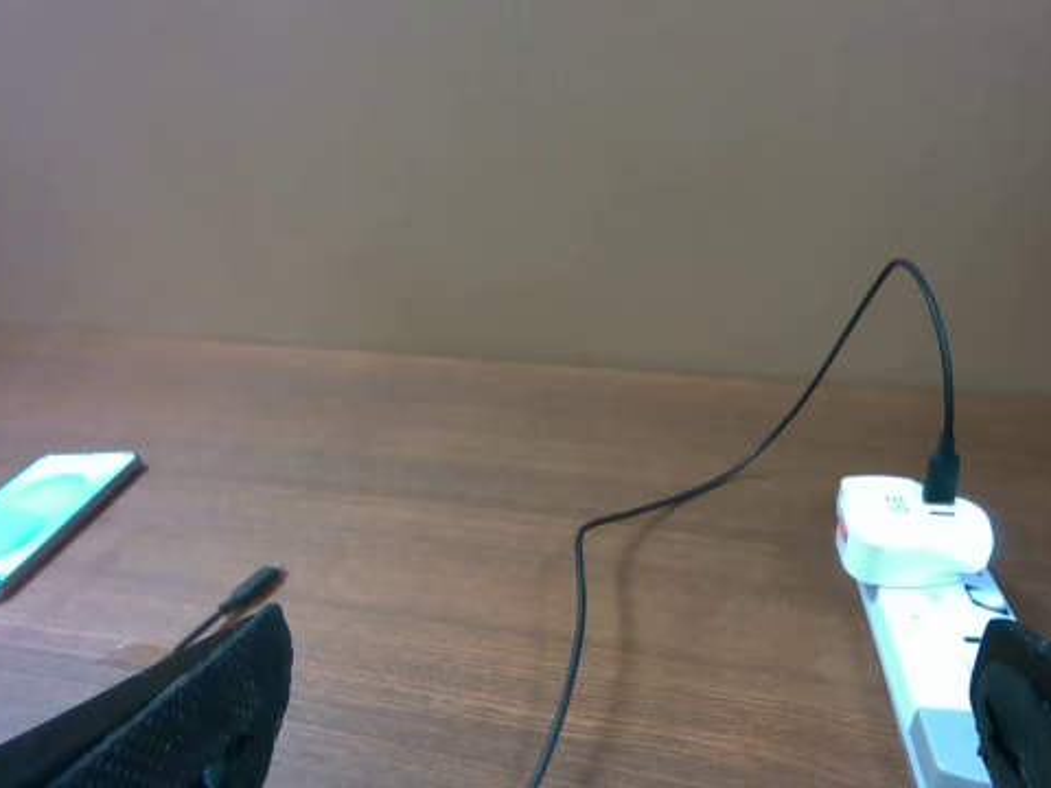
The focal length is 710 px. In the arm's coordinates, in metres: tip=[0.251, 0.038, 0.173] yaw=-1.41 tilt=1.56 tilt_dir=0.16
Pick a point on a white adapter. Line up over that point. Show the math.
White adapter: pixel (914, 543)
Spot straight below the gripper: below the image
Offset right in the image ≈ 0.131 m
Offset up in the image ≈ 0.198 m
Image right, in the arm's axes = (cos(yaw), sin(yaw)) = (cos(-1.41), sin(-1.41)) = (0.160, -0.987)
Image up, in the arm's axes = (-sin(yaw), cos(yaw)) = (0.987, 0.160)
Move = offset right × image right + offset up × image up = 0.131 × (0.160, -0.987) + 0.198 × (0.987, 0.160) = (0.216, -0.098) m
Target = tip + move = (0.251, 0.038) + (0.216, -0.098) = (0.467, -0.060) m
Distance to move = √(0.216² + (-0.098)²) = 0.237 m
Lined up to begin with (within 0.02 m)? 0.237 ≥ 0.02, so no
